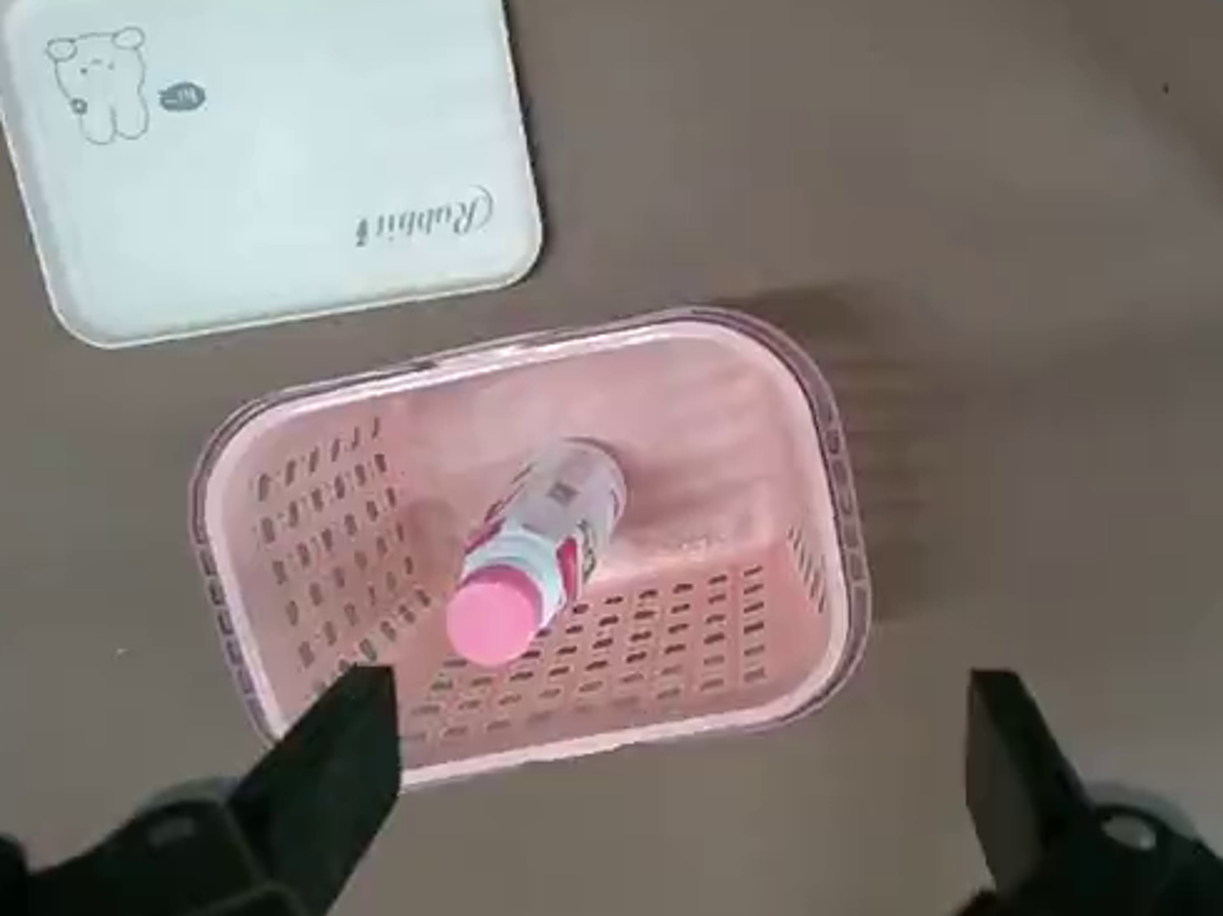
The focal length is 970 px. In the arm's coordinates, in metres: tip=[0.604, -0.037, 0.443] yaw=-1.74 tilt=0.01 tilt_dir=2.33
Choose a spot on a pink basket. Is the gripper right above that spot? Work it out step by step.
Pink basket: pixel (799, 482)
Spot straight below the gripper: (745, 353)
Error right in the image ~ 0.028 m
Error up in the image ~ -0.043 m
Image right, in the arm's axes = (cos(yaw), sin(yaw)) = (cos(-1.74), sin(-1.74)) = (-0.168, -0.986)
Image up, in the arm's axes = (-sin(yaw), cos(yaw)) = (0.986, -0.168)
Move = error right * image right + error up * image up = 0.028 * (-0.168, -0.986) + (-0.043) * (0.986, -0.168) = (-0.047, -0.020) m
Target = tip + move = (0.604, -0.037) + (-0.047, -0.020) = (0.557, -0.057) m
Length of the move = sqrt((-0.047)**2 + (-0.020)**2) = 0.051 m
Lined up (within 0.02 m)? 0.051 >= 0.02, so no
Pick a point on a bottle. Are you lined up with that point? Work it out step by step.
Bottle: pixel (530, 552)
Spot straight below the gripper: (745, 353)
Error right in the image ~ -0.094 m
Error up in the image ~ -0.068 m
Image right, in the arm's axes = (cos(yaw), sin(yaw)) = (cos(-1.74), sin(-1.74)) = (-0.168, -0.986)
Image up, in the arm's axes = (-sin(yaw), cos(yaw)) = (0.986, -0.168)
Move = error right * image right + error up * image up = -0.094 * (-0.168, -0.986) + (-0.068) * (0.986, -0.168) = (-0.051, 0.104) m
Target = tip + move = (0.604, -0.037) + (-0.051, 0.104) = (0.553, 0.067) m
Length of the move = sqrt((-0.051)**2 + 0.104**2) = 0.116 m
Lined up (within 0.02 m)? 0.116 >= 0.02, so no
